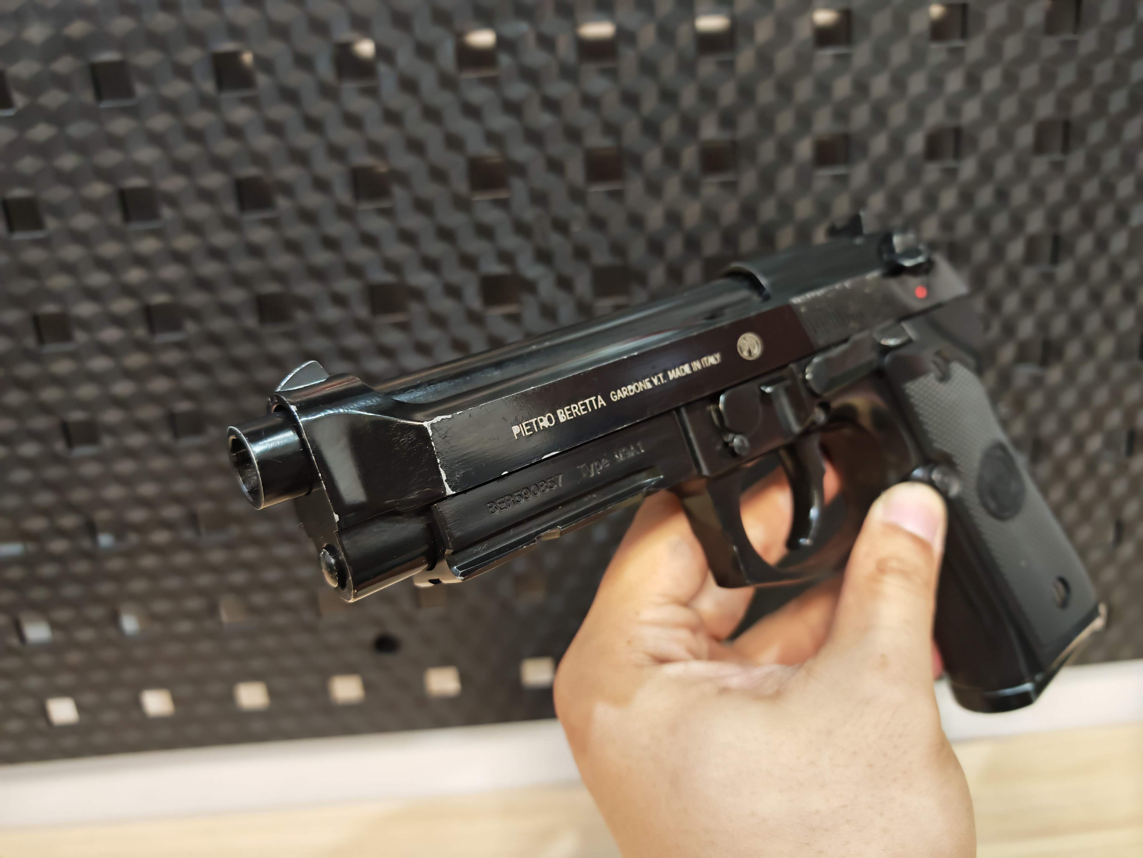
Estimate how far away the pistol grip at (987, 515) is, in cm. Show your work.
Endpoints: (928, 361), (1037, 694)
True size: about 10.0 cm
Size in the image = sqrt((1037 - 928)^2 + (694 - 361)^2) = 350 px
Focal length: about 790 px
Depth = focal length * true size / size in the image = 790 * 10.0 / 350 = 22.6 cm
